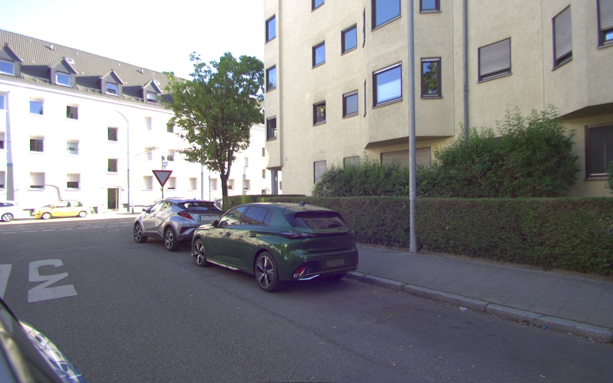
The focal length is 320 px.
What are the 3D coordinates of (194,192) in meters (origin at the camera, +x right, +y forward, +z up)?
(-12.53, 37.14, -0.23)

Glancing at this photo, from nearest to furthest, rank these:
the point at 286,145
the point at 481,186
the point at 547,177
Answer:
the point at 547,177 < the point at 481,186 < the point at 286,145

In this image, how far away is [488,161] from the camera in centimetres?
748

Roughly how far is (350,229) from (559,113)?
6435 millimetres

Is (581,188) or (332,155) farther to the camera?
(332,155)

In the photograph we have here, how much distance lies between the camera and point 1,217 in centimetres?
2250

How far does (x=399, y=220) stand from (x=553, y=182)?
3.28 metres

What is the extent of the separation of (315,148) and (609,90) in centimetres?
1024

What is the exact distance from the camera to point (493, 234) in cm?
638

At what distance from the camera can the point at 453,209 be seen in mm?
7224

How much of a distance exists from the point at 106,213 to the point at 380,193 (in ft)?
97.6

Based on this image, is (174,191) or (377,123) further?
(174,191)

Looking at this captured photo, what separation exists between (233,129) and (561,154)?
14.9m

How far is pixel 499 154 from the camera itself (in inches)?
289

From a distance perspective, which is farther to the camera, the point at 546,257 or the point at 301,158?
the point at 301,158

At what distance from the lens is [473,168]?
25.5 feet

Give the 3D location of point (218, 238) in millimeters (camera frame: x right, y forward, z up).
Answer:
(-1675, 6442, -948)

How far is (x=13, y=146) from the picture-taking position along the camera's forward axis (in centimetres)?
2573

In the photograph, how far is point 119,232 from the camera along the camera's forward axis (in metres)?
14.7

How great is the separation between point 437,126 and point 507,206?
14.8 feet

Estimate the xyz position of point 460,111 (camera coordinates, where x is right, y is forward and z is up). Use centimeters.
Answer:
(499, 1001, 240)

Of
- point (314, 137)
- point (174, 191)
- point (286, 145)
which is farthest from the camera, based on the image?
point (174, 191)

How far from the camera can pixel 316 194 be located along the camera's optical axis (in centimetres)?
1227
